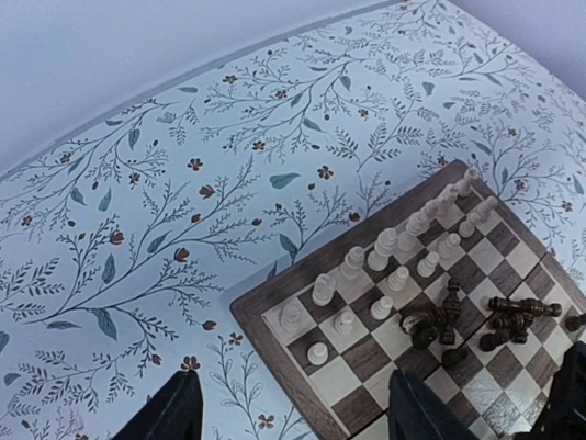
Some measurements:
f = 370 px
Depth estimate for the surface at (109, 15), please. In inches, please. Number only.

14.2

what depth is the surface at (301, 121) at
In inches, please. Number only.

17.1

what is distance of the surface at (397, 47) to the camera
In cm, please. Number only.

52.0

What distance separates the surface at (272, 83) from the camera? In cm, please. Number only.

46.7

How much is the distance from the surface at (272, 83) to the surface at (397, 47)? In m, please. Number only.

0.215

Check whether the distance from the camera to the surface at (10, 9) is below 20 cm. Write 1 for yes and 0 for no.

0

